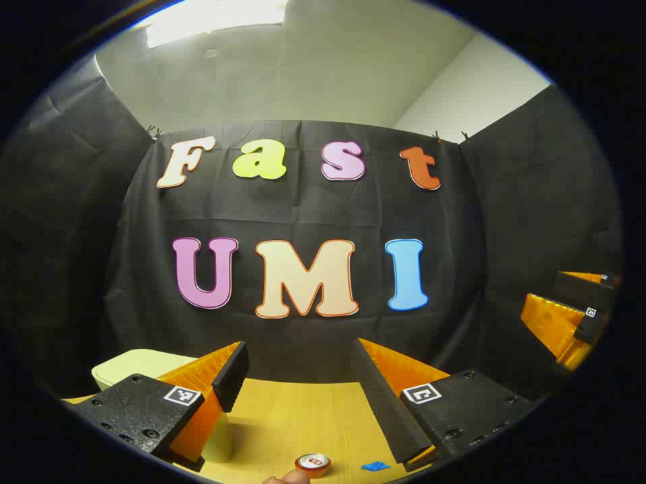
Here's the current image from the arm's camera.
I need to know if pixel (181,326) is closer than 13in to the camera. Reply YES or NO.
NO.
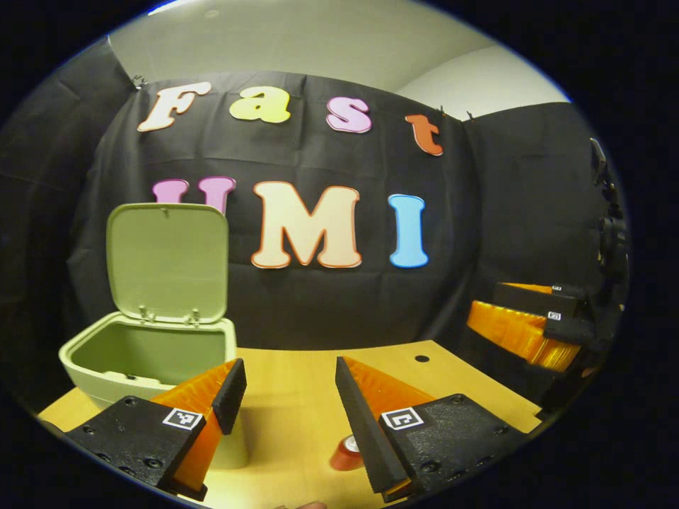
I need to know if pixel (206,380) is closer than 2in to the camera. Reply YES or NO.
NO.
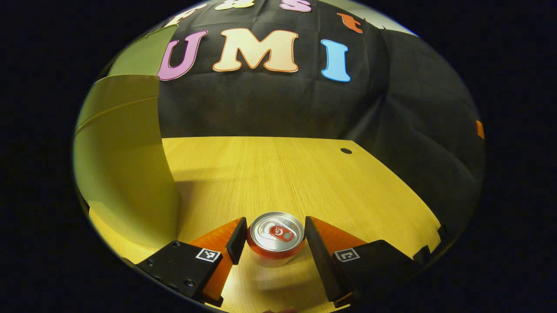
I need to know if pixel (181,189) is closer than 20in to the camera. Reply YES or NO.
YES.
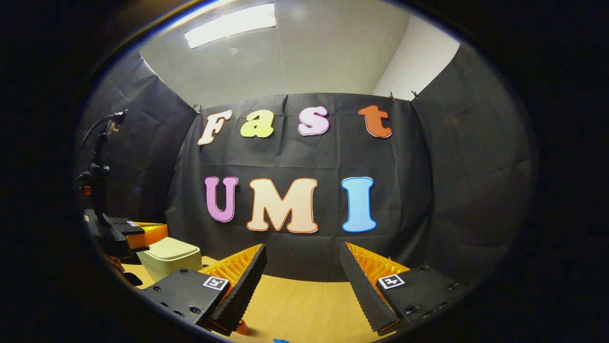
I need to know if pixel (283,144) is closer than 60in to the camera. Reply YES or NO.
YES.
